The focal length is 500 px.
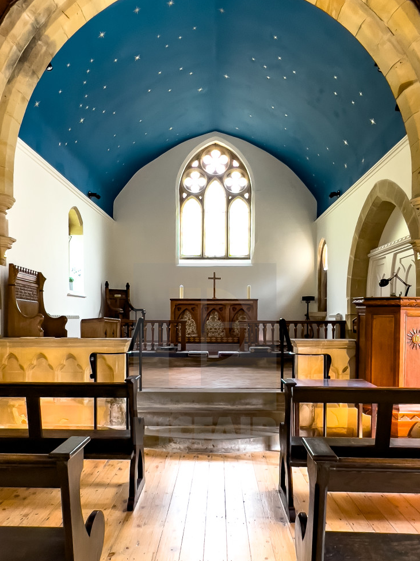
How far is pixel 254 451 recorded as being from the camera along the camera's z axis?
4.03 metres

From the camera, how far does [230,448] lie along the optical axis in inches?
160

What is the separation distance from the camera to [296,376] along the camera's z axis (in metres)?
4.66

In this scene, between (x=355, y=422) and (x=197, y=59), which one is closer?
(x=355, y=422)

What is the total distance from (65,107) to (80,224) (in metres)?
2.43

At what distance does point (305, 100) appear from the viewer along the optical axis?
797 centimetres

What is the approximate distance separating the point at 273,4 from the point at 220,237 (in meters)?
5.98

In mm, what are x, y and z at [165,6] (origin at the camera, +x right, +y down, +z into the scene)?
(-556, -3426, 6646)

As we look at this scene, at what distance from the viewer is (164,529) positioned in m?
2.54

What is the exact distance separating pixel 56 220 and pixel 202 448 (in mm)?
4735

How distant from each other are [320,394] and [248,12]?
586 cm

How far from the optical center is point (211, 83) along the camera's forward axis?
9236 mm

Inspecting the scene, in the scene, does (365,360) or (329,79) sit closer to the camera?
(365,360)

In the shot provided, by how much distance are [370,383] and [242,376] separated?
2861 millimetres

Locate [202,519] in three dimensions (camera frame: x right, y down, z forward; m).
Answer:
(-0.04, 1.33, 2.68)

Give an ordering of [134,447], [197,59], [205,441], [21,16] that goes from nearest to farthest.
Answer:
[134,447] < [205,441] < [21,16] < [197,59]

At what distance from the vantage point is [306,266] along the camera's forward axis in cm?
1161

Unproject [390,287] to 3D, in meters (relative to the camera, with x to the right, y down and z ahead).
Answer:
(2.79, 0.12, 7.78)

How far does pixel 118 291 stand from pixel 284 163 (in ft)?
15.6

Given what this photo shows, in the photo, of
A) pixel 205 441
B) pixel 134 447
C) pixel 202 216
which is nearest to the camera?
pixel 134 447

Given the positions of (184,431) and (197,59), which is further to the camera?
(197,59)

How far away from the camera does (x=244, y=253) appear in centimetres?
1186

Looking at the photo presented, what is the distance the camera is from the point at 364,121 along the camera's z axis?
710 cm
